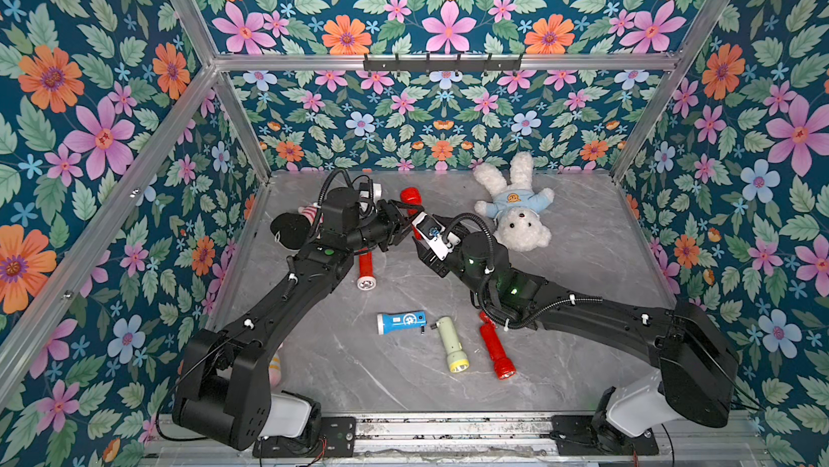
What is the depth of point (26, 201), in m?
0.528
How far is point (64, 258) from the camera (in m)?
0.570
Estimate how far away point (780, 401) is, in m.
0.714
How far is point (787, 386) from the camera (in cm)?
69.6
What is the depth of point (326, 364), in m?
0.847
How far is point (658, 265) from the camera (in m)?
1.066
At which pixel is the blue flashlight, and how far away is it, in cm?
(385, 322), 85.8 cm
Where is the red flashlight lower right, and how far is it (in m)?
(505, 367), 0.818 m
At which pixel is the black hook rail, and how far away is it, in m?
(489, 65), 0.934 m
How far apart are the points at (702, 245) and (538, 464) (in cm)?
64.8
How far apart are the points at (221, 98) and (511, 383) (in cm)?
103.3
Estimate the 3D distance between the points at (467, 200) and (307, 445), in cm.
74.4
